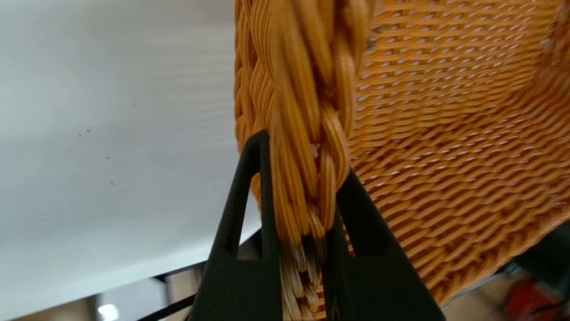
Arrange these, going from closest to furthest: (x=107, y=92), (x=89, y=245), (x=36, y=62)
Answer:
(x=36, y=62), (x=107, y=92), (x=89, y=245)

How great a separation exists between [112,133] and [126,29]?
0.055m

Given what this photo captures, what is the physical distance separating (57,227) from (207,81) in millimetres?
119

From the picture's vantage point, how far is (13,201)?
18.6cm

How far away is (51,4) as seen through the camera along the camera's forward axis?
159 millimetres

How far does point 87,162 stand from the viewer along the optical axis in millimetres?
196

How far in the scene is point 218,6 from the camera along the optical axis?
197 millimetres

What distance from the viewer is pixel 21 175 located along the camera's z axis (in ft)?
0.599

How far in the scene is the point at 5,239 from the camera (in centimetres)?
19.2

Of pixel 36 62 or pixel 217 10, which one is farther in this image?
pixel 217 10

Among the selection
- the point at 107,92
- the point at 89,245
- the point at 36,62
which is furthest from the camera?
the point at 89,245

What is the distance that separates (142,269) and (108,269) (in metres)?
0.022

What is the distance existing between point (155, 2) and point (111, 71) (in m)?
0.041

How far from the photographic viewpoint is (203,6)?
19.3 cm

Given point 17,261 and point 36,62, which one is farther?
point 17,261

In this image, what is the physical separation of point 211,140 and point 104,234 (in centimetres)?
8.7

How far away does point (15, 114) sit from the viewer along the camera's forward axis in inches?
6.69

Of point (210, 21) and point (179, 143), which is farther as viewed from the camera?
point (179, 143)

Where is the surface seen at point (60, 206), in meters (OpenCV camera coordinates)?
(-0.125, 0.026, 0.199)

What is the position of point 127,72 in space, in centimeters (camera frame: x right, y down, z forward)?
(-8.2, -4.6, 18.8)

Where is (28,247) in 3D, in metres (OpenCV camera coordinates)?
(-0.144, 0.049, 0.200)

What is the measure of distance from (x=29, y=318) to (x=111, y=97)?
149 mm

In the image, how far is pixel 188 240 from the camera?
25.4 cm
